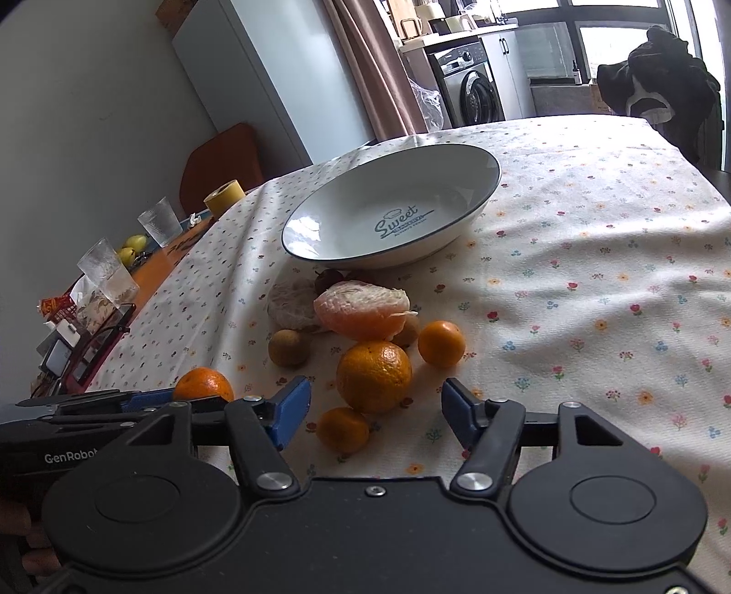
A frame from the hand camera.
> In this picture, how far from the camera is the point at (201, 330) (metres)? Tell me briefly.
I'd say 0.316 metres.
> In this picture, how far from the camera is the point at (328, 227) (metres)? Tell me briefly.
I'd say 0.338 metres.
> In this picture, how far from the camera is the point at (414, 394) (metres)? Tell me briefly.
I'd say 0.177 metres.
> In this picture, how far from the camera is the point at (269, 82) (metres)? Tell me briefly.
I'd say 0.886 metres.
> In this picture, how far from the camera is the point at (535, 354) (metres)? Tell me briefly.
I'd say 0.163 metres.
